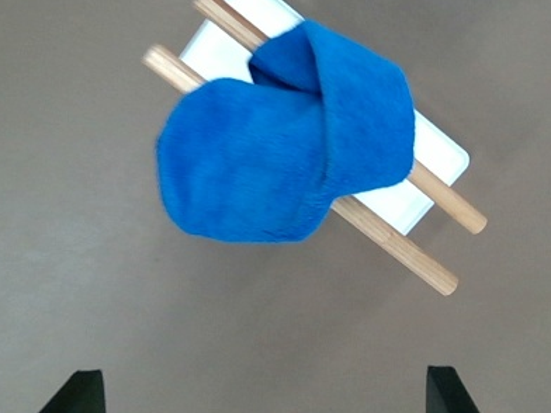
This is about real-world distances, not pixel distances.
As the crow flies, the spot at pixel (148,253) to the spot at pixel (394,3) is 30.3 cm.
Taking depth into account, the spot at pixel (2,232) and the spot at pixel (454,86) are 41.8 cm apart.
The spot at pixel (394,3) sits 42.0 cm from the camera.
The distance of the spot at pixel (200,212) from the spot at pixel (288,59) is about 10.3 cm.
The front-to-back separation from the spot at pixel (288,59) back to the spot at pixel (489,276) is 17.5 cm.
